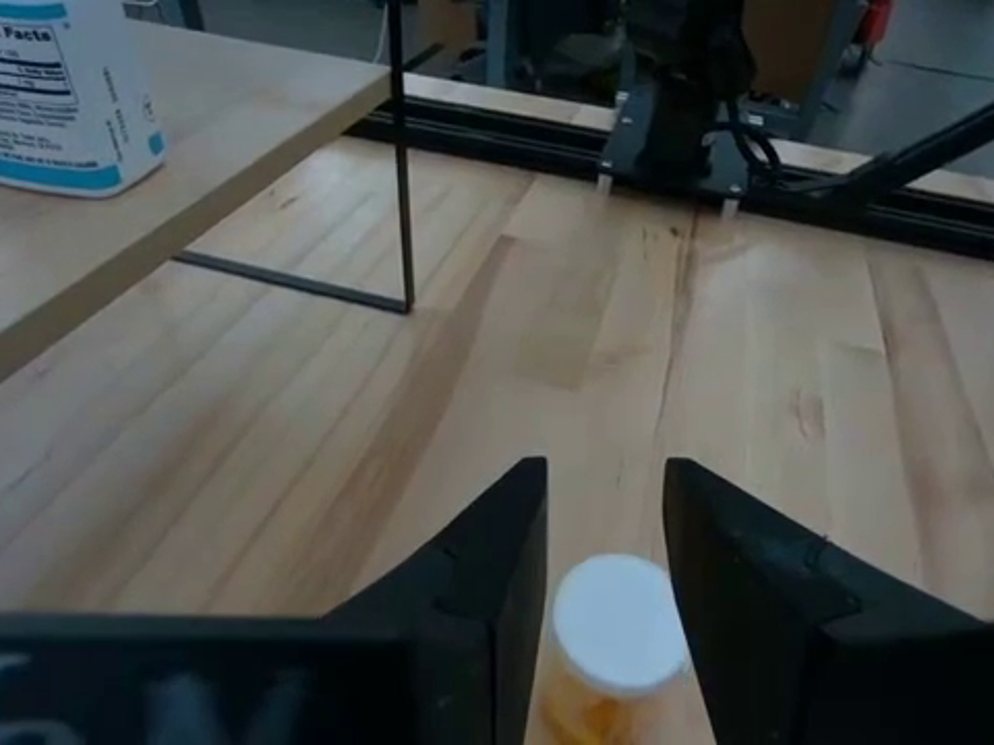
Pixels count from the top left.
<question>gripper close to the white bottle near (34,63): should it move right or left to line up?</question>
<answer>left</answer>
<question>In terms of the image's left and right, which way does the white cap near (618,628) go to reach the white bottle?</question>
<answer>left</answer>
